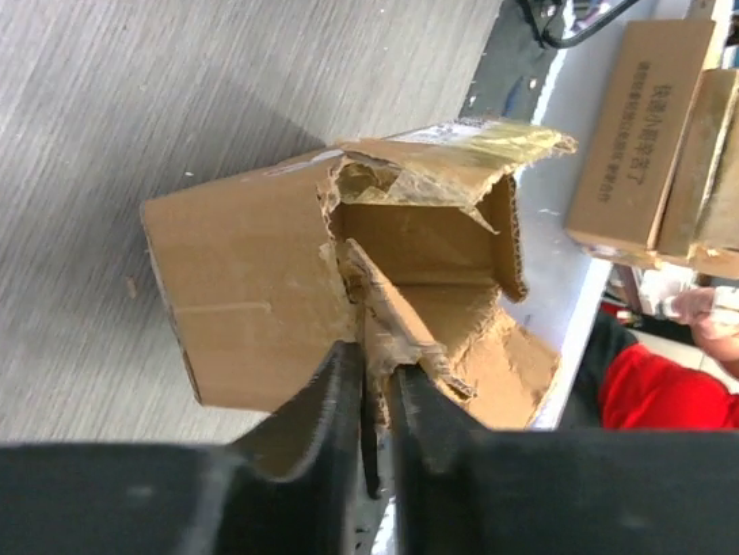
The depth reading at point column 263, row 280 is 14.9 cm.
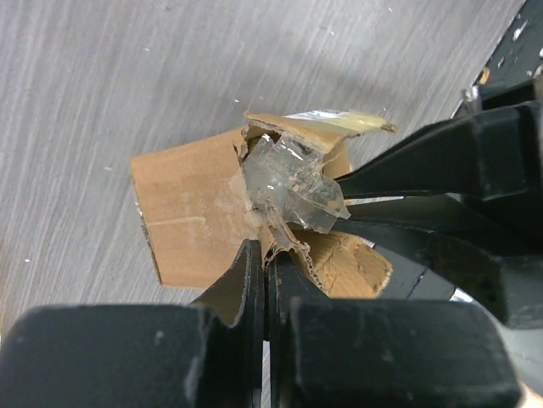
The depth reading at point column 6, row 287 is 30.9 cm.
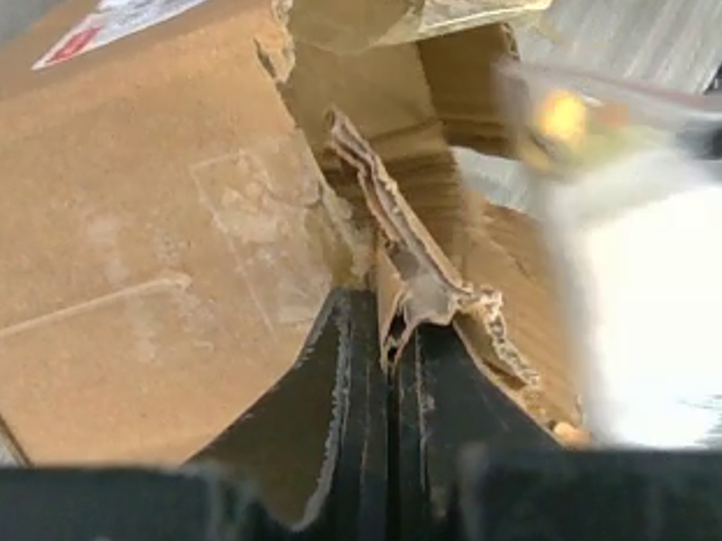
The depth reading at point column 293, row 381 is 10.2 cm.
